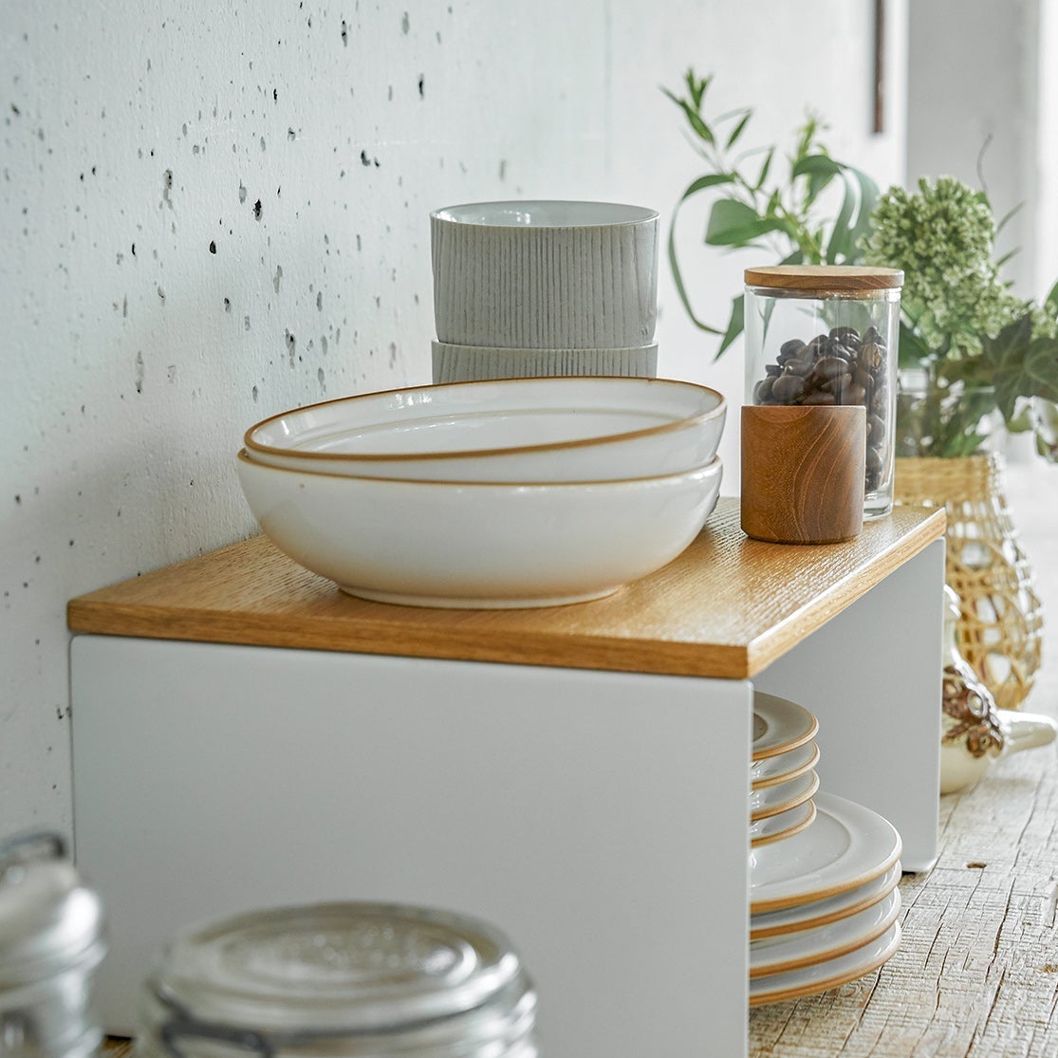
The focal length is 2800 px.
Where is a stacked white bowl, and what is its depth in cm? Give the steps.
Pixel: (490, 489)
Edges: (248, 498), (721, 471)
Apparent size = √((721 − 248)² + (498 − 471)²) = 474 px
Physical size ≈ 17.8 cm
Depth = focal length × physical size / apparent size = 2800 × 17.8 / 474 = 105.1 cm
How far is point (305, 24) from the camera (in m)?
1.219
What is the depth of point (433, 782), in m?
1.047
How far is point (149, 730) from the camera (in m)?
1.075
